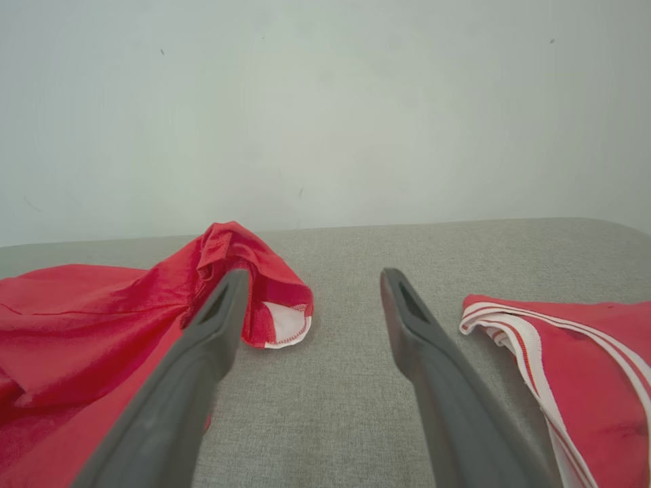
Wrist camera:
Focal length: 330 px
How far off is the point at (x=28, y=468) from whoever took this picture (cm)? 16.6 cm
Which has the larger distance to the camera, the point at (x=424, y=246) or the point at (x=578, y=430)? the point at (x=424, y=246)
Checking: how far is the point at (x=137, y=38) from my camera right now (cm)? 47.7 cm
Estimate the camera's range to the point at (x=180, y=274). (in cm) 23.9 cm
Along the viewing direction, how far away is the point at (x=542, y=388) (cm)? 17.4 cm
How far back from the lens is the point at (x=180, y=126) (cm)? 53.4 cm
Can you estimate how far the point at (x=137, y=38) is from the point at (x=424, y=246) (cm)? 50.4 cm
